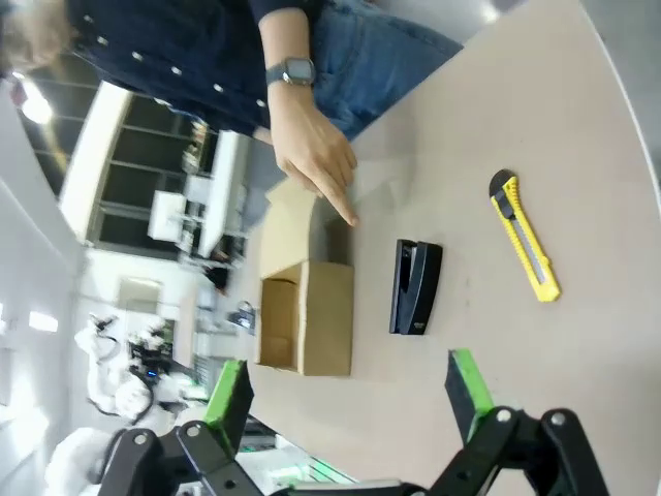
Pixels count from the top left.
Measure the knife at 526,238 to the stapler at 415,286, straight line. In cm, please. Approximately 14.4 centimeters.
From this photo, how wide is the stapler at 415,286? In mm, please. 52 millimeters
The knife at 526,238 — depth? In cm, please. 32.6 centimeters from the camera.
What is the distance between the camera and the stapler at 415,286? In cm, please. Approximately 42.6 centimeters.
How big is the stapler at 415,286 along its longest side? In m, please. 0.109 meters, roughly.
